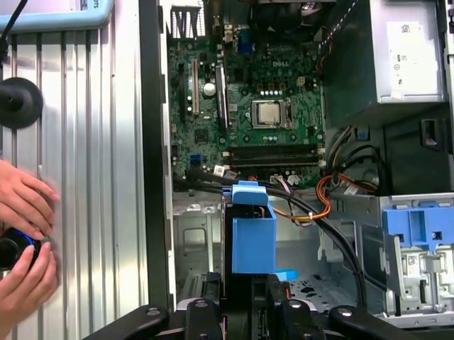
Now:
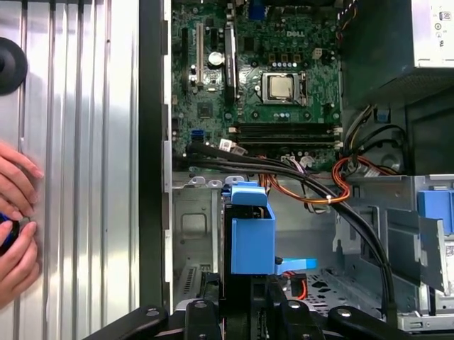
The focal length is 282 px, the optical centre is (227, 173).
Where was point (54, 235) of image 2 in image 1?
[71, 251]
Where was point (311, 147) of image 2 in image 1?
[297, 166]
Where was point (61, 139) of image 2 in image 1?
[74, 166]
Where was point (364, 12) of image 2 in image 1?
[339, 46]
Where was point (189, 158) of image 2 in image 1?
[188, 181]
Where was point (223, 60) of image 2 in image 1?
[215, 91]
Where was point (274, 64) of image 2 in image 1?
[262, 93]
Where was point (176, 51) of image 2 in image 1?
[174, 84]
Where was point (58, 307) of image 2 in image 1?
[76, 315]
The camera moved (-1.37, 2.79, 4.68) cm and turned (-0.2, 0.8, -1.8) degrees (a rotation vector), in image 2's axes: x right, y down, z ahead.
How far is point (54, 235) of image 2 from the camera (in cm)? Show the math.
In image 1: (71, 251)
Lens distortion: small
Corrected for the turn = (71, 251) rotated by (0.2, -0.8, 1.8) degrees = (64, 246)
Shift in y = 246 - 235 = 11 px
Pixels from centre = 246 - 173 = 73 px
Depth = (focal length * move down - pixels from centre * move ahead) / shift = (282 * 2.79 - 73 * 4.68) / 11 = (786.78 - 341.64) / 11 = 445.14 / 11 = 40.5 cm
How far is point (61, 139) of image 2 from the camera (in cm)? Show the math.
In image 1: (74, 166)
Lens distortion: small
Corrected for the turn = (74, 166) rotated by (0.2, -0.8, 1.8) degrees = (69, 160)
Shift in y = 160 - 139 = 21 px
Pixels from centre = 160 - 173 = -13 px
Depth = (focal length * move down - pixels from centre * move ahead) / shift = (282 * 2.79 - (-13) * 4.68) / 21 = (786.78 - (-60.84)) / 21 = 847.62 / 21 = 40.4 cm
